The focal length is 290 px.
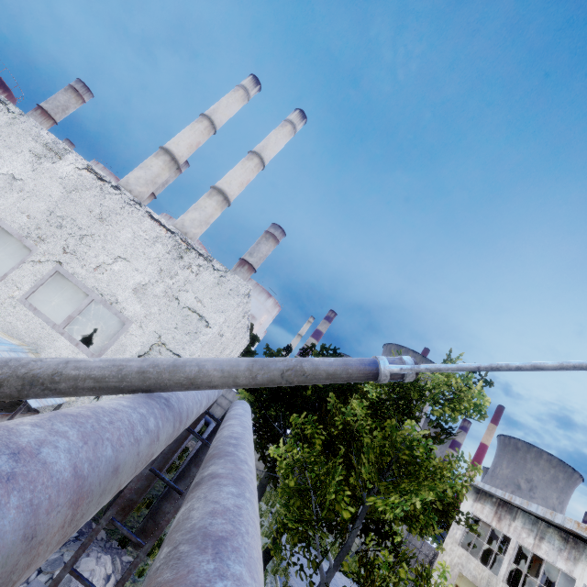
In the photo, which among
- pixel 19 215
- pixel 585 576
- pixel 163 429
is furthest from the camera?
pixel 585 576

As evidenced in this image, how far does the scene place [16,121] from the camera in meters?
8.95

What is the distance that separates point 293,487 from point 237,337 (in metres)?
8.70

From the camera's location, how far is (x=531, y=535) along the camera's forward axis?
19.0 m

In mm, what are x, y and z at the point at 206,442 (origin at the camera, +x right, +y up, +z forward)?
(-1906, -3277, 6453)

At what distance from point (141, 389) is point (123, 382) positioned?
0.53 feet

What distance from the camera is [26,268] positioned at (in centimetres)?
795

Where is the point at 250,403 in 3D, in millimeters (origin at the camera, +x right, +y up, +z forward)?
(-2000, -5141, 13766)

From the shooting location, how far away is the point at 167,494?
7562 mm

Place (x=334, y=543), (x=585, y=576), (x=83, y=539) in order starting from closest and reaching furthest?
(x=334, y=543) < (x=83, y=539) < (x=585, y=576)

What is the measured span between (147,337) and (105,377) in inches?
234

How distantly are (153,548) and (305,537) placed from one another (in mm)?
5248

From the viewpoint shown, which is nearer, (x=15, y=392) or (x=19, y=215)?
(x=15, y=392)

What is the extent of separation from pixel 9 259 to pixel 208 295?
12198 millimetres

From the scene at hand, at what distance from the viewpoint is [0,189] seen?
837cm

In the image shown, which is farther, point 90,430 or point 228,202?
point 228,202

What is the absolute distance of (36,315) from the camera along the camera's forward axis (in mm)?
7734

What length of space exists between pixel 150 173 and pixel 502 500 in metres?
41.9

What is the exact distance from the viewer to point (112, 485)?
150cm

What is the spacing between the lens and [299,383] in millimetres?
2865

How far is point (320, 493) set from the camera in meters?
6.54

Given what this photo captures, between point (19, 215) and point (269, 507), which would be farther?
point (269, 507)

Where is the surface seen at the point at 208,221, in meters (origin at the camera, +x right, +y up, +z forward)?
(-8.69, 7.38, 30.08)
